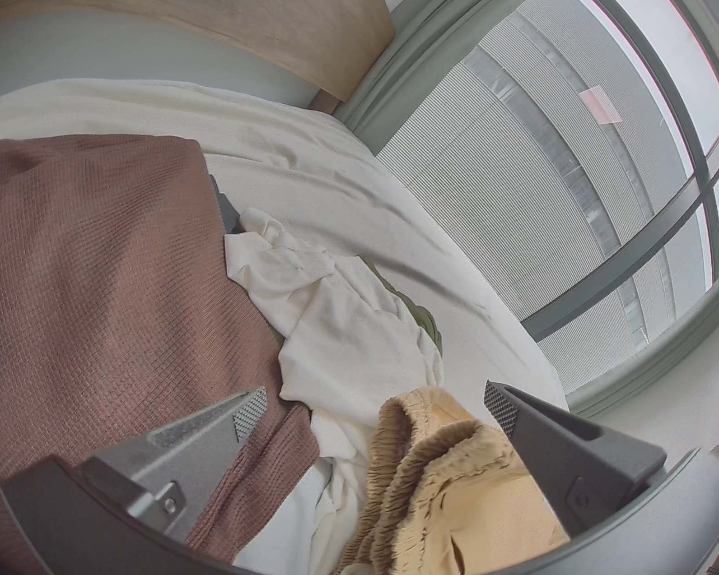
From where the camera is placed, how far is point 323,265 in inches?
8.27

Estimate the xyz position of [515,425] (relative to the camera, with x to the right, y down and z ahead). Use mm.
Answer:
(53, 49, 65)

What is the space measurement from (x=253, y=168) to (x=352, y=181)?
0.265m

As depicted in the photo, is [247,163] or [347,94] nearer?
[247,163]

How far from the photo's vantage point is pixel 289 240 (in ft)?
0.670

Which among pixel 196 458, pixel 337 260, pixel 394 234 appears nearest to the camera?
pixel 196 458

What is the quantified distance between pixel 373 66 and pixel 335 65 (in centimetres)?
24.6

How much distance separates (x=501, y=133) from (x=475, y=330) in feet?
3.223

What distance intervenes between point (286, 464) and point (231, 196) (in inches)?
9.56

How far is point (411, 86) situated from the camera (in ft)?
2.415

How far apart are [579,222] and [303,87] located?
1.399m

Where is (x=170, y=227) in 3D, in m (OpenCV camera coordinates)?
(-0.103, -0.031, 0.104)

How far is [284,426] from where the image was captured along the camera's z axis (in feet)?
0.381

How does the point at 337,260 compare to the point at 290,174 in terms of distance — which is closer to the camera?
the point at 337,260

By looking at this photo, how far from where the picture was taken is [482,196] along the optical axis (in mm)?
963

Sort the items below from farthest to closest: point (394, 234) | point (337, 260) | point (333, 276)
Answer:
point (394, 234) → point (337, 260) → point (333, 276)

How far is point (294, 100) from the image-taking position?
697 mm

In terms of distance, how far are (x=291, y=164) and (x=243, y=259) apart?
274mm

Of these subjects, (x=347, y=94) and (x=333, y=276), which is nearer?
(x=333, y=276)

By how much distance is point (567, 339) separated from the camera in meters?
1.206

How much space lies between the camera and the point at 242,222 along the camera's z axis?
7.48 inches

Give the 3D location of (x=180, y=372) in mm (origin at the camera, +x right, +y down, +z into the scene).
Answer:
(-78, 38, 85)

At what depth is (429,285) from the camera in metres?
0.451
